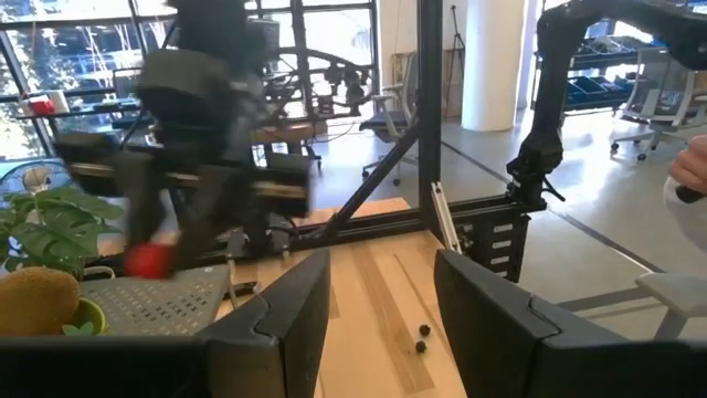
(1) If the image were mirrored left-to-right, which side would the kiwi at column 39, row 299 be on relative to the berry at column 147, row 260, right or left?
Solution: right
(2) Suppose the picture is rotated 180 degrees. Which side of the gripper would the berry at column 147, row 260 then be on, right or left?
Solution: right
